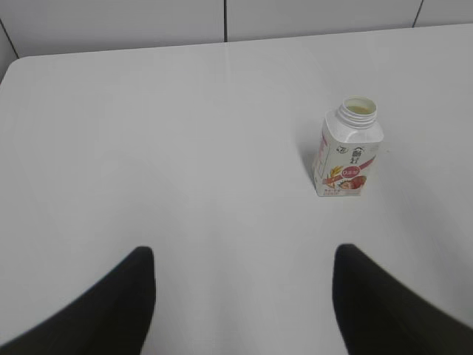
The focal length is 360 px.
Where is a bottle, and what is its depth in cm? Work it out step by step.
Position in the image: (349, 148)
Endpoints: (320, 141), (377, 155)
Apparent span = sqrt((377 - 320)^2 + (155 - 141)^2) = 59 px
True span ≈ 6.0 cm
Distance from the camera = focal length * true span / apparent span = 360 * 6.0 / 59 = 36.6 cm
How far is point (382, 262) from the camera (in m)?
0.382
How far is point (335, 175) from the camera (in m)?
0.408
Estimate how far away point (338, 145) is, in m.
0.367
